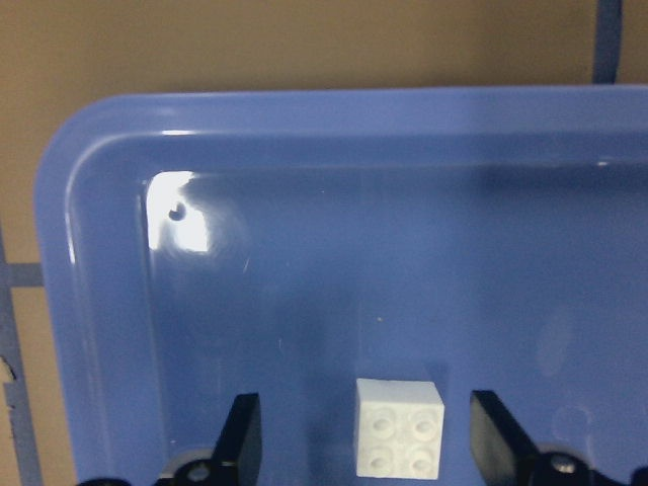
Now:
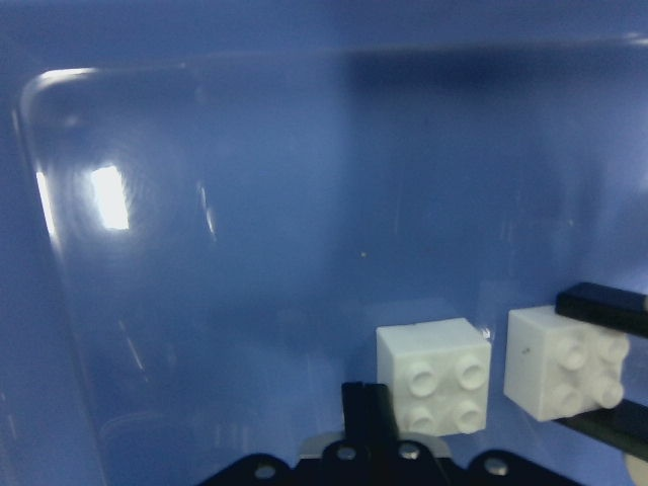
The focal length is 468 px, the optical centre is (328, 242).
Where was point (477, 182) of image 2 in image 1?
[508, 272]
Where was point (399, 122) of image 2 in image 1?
[444, 224]
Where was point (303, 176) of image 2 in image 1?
[368, 261]
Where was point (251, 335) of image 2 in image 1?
[322, 379]
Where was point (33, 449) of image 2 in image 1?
[156, 450]
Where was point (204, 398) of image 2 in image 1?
[282, 425]
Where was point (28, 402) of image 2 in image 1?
[157, 413]
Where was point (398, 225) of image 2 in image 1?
[441, 302]
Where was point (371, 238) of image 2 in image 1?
[419, 311]
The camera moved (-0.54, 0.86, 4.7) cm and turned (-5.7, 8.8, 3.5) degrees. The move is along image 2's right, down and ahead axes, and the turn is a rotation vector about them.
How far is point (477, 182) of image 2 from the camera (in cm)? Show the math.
In image 1: (508, 272)
Lens distortion: small
Without the rotation = (508, 272) rotated by (5.7, -8.8, -3.5) degrees = (429, 217)
Parallax in x = 429 − 477 = -48 px
Pixels from centre = 429 − 328 = 101 px
Depth = (focal length × move right − pixels from centre × move ahead) / parallax = (468 × (-0.54) − 101 × 4.7) / (-48) = (-252.72 − 474.7) / (-48) = -727.42 / (-48) = 15.2 cm
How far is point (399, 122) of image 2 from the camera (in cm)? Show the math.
In image 1: (444, 224)
Lens distortion: small
Without the rotation = (444, 224) rotated by (5.7, -8.8, -3.5) degrees = (368, 173)
Parallax in y = 173 − 122 = 51 px
Pixels from centre = 173 − 242 = -69 px
Depth = (focal length × move down − pixels from centre × move ahead) / parallax = (468 × 0.86 − (-69) × 4.7) / 51 = (402.48 − (-324.3)) / 51 = 726.78 / 51 = 14.3 cm
